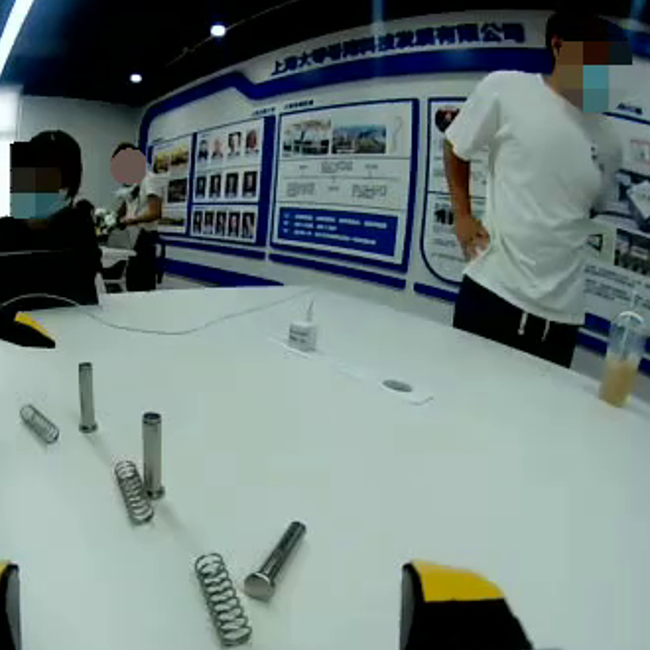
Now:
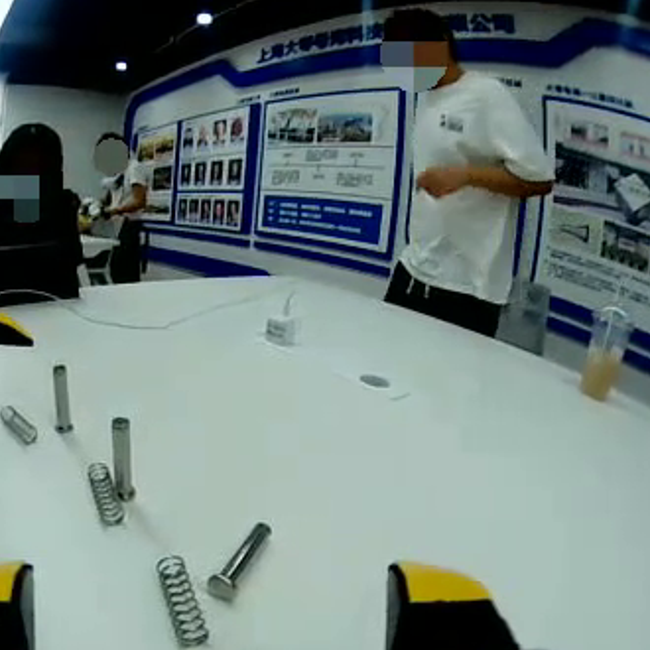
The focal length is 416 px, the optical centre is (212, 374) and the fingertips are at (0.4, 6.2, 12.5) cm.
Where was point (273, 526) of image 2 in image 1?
[307, 525]
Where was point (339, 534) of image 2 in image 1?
[370, 533]
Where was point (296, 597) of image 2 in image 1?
[332, 596]
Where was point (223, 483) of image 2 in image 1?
[253, 483]
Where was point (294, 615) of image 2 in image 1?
[331, 614]
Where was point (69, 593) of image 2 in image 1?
[96, 592]
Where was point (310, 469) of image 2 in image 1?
[338, 470]
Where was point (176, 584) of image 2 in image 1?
[216, 582]
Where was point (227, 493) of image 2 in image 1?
[257, 492]
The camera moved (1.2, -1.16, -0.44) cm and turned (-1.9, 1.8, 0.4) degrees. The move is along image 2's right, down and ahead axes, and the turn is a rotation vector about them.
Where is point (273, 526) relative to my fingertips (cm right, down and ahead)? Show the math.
Match in image 1: (307, 525)
Lens distortion: too large to triangulate
Depth by eye ~ 25.4 cm
Right of the camera ~ 3.9 cm
Down from the camera ~ 9.8 cm
From the fingertips = (right, down, depth) - fingertips = (3.9, 9.8, 25.4) - (0.4, 6.2, 12.5) = (3.5, 3.6, 12.9) cm
Between the fingers? no
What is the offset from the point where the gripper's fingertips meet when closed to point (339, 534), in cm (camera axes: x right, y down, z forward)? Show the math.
Match in image 1: (370, 533)
Lens distortion: too large to triangulate
Depth by eye ~ 24.8 cm
Right of the camera ~ 8.3 cm
Down from the camera ~ 10.4 cm
From the fingertips = (right, down, depth) - fingertips = (8.3, 10.4, 24.8) - (0.4, 6.2, 12.5) = (7.9, 4.2, 12.3) cm
Between the fingers? no
